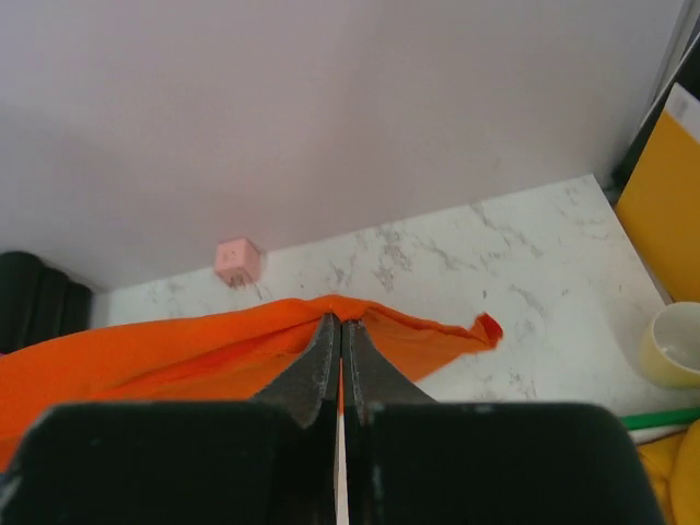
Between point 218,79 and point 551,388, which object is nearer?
point 218,79

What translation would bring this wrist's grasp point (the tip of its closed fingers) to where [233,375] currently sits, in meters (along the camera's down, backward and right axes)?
(0.035, -0.063, -0.055)

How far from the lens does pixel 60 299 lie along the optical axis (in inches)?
30.51

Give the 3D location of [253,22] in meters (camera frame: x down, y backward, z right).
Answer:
(-0.261, -0.458, -0.102)

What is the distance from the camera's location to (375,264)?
28.68 inches

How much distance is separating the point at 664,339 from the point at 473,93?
1.249 ft

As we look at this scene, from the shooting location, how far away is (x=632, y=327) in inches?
22.15

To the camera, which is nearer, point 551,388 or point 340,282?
point 551,388

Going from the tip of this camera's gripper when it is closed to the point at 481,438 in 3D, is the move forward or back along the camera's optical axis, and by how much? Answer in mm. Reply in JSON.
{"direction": "back", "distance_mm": 117}

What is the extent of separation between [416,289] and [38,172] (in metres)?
0.58

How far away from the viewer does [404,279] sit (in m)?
0.70

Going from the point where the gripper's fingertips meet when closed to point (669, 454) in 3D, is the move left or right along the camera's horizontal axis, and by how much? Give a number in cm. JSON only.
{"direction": "right", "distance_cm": 32.3}

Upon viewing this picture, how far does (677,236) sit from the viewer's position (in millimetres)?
543

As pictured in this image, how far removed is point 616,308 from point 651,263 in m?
0.10

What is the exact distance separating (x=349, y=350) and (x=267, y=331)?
0.11 meters

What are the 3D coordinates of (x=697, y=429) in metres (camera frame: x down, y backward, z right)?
(0.163, -0.417, 0.345)

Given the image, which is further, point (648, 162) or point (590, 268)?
point (590, 268)

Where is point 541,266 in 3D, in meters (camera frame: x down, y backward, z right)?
(0.004, -0.643, 0.293)

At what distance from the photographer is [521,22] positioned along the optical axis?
1.582 ft

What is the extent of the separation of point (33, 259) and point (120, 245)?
156mm

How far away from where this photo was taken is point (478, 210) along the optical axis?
72.5 centimetres

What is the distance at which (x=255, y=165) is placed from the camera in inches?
24.70

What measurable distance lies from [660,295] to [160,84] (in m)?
0.70

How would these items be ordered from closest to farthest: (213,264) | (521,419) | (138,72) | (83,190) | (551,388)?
(521,419), (138,72), (551,388), (83,190), (213,264)

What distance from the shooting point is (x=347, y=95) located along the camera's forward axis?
544 millimetres

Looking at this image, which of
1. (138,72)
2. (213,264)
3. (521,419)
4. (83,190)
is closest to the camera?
(521,419)

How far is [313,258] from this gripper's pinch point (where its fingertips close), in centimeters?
62.5
